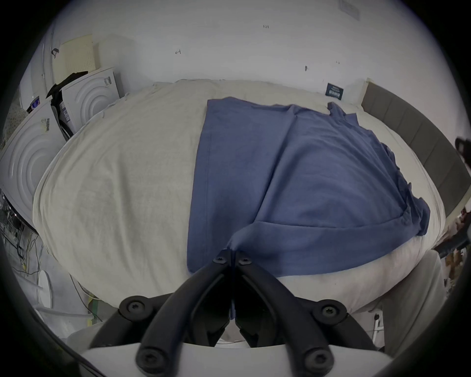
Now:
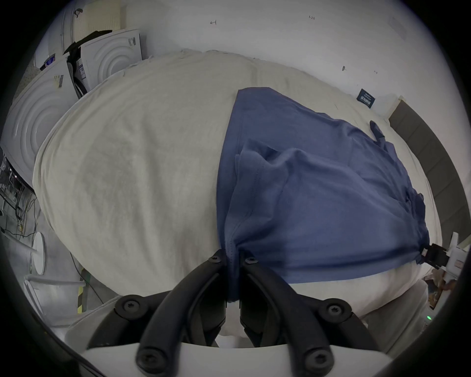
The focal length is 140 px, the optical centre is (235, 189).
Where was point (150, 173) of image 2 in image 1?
[124, 201]
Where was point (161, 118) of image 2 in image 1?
[132, 156]
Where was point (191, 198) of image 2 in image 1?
[153, 215]
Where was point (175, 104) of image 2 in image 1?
[143, 141]
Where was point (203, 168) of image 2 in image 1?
[162, 191]
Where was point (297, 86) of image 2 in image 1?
[255, 99]
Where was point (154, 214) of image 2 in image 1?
[129, 231]
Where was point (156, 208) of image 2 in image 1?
[130, 226]
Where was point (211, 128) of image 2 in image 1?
[168, 158]
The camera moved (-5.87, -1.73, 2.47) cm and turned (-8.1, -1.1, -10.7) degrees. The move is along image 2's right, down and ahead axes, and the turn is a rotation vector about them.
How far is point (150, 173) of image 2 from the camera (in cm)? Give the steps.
In image 1: (124, 201)
Lens distortion: too large to triangulate
Depth ~ 13.5 cm
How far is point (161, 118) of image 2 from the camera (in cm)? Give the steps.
In image 1: (132, 156)
Lens distortion: too large to triangulate
Depth ~ 17.9 cm
